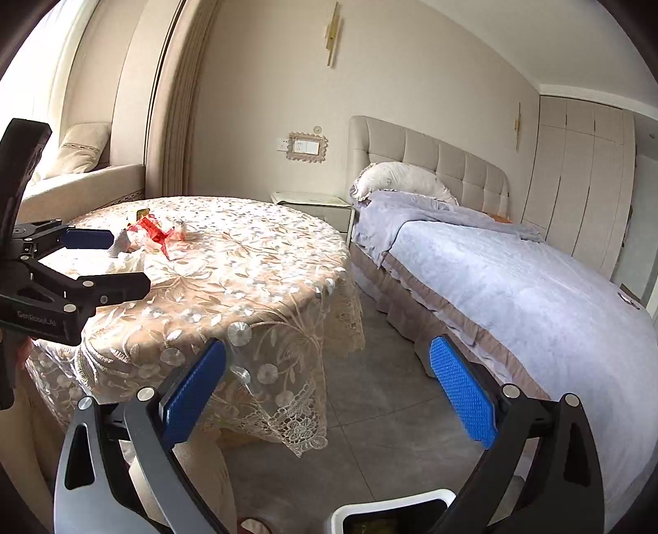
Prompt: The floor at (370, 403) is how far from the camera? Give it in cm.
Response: Approx. 75.0cm.

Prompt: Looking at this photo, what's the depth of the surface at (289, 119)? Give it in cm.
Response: Approx. 147.5cm.

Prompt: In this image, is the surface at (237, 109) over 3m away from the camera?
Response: No.

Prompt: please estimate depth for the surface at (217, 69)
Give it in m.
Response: Approx. 1.151m.

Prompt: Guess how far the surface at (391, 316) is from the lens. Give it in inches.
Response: Approx. 46.0in.

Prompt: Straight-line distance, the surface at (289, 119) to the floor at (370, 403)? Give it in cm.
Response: Approx. 165.7cm.

